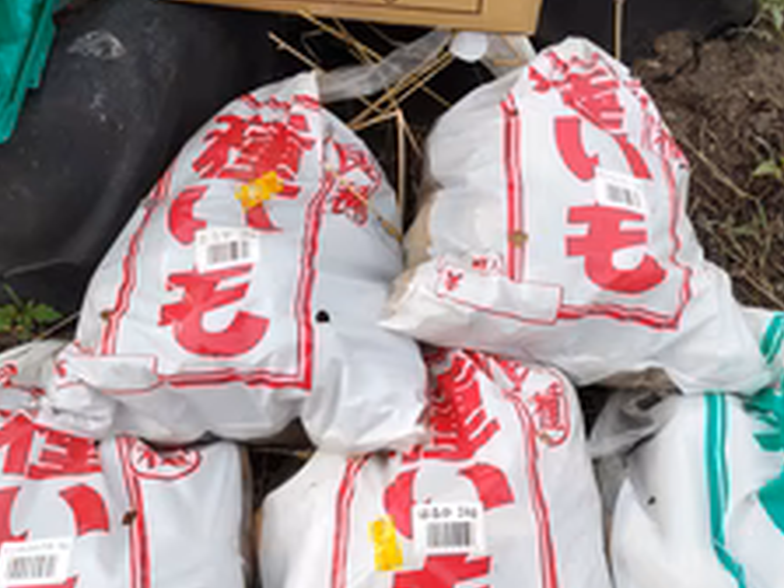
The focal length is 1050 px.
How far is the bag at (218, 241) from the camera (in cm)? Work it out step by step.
Edge pixels: (46, 388), (426, 388)
True span ~ 28.6 cm
Span in the image = 426 - 46 = 380 px
Distance from the camera = focal length * true span / span in the image = 1050 * 28.6 / 380 = 79.0 cm
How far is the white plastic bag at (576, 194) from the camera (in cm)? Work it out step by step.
Edge pixels: (384, 323), (751, 323)
True span ~ 28.3 cm
Span in the image = 751 - 384 = 367 px
Distance from the camera = focal length * true span / span in the image = 1050 * 28.3 / 367 = 81.0 cm
